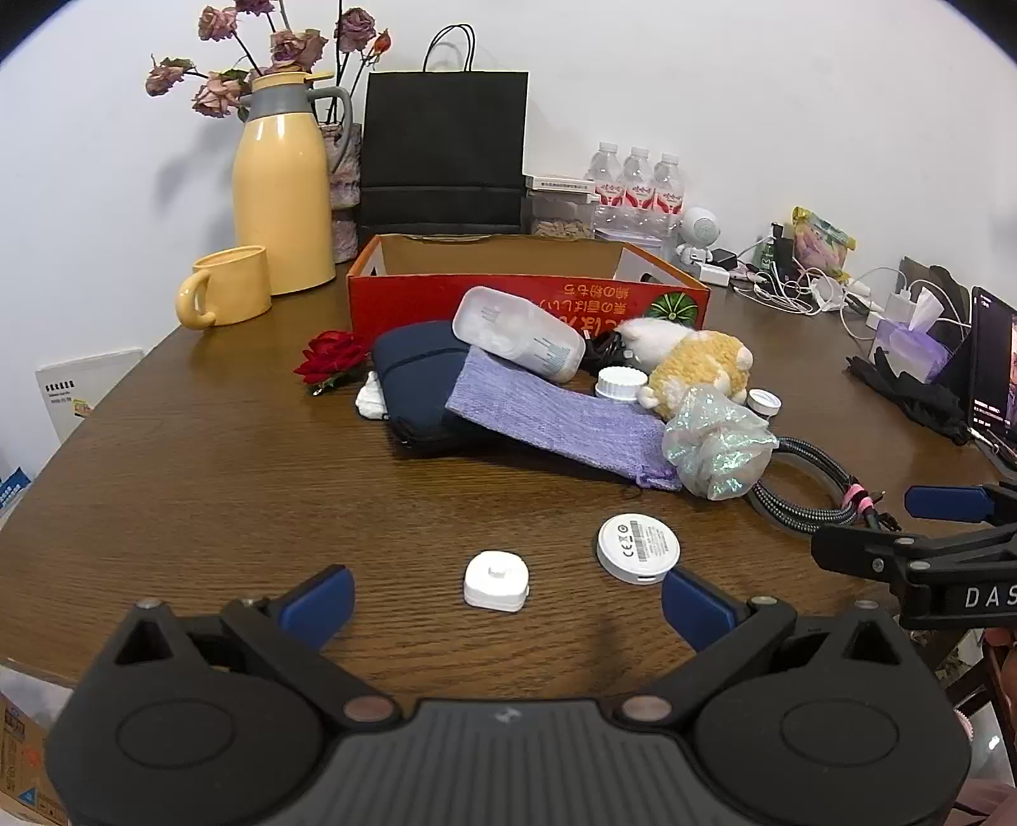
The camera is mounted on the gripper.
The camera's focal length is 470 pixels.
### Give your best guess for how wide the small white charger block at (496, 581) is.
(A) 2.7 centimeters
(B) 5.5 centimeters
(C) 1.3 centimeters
(A)

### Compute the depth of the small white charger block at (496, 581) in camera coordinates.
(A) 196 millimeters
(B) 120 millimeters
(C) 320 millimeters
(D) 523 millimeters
(A)

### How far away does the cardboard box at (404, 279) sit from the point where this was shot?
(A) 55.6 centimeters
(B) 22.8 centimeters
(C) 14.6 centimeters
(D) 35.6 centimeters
(D)

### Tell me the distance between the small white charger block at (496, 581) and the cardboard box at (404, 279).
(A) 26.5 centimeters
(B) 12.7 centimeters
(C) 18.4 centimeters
(A)

